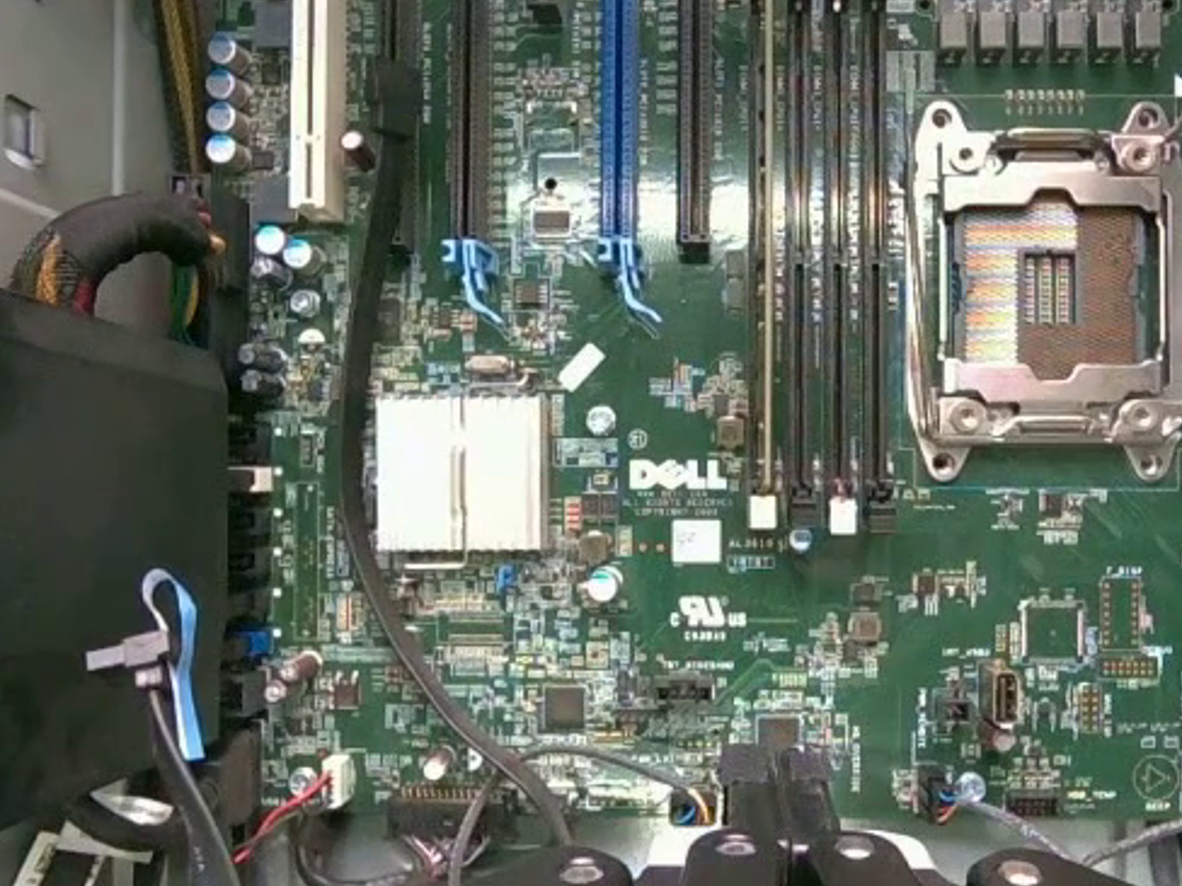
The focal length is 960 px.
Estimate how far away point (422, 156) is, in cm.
26.6
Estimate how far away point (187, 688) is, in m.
0.177
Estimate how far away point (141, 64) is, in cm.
24.9
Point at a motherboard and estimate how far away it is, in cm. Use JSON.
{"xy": [846, 378], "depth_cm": 25.9}
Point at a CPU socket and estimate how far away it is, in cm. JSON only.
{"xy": [1045, 296], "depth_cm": 25.9}
